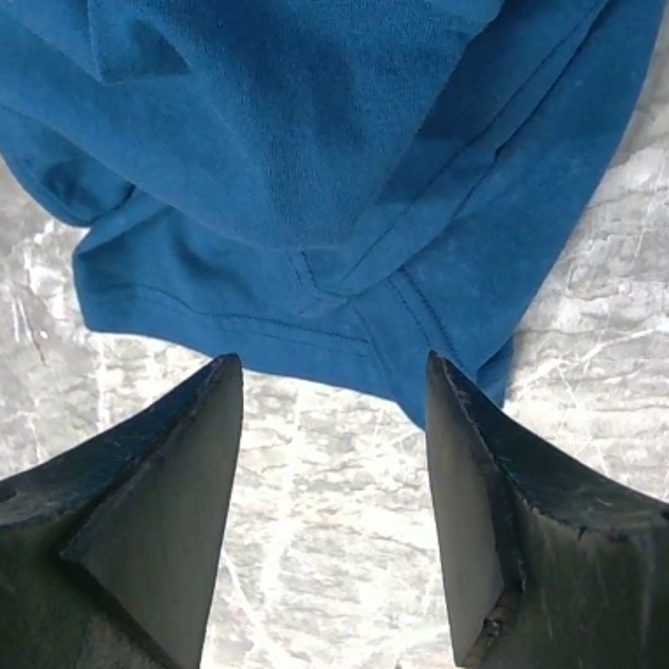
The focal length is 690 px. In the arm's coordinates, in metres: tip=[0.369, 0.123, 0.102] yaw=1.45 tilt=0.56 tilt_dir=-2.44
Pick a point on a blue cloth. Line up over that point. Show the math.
Blue cloth: at (324, 100)
Spot straight below the gripper: (441, 239)
Gap right in the picture ≈ -0.009 m
Gap up in the picture ≈ 0.052 m
Picture right, in the arm's axes = (cos(yaw), sin(yaw)) = (cos(1.45), sin(1.45)) = (0.121, 0.993)
Picture up, in the arm's axes = (-sin(yaw), cos(yaw)) = (-0.993, 0.121)
Move = gap right * picture right + gap up * picture up = -0.009 * (0.121, 0.993) + 0.052 * (-0.993, 0.121) = (-0.053, -0.003) m
New position = tip + move = (0.369, 0.123) + (-0.053, -0.003) = (0.316, 0.120) m
Length of the move = sqrt((-0.053)^2 + (-0.003)^2) = 0.053 m
Lined up before the move (within 0.02 m)? 0.053 >= 0.02, so no
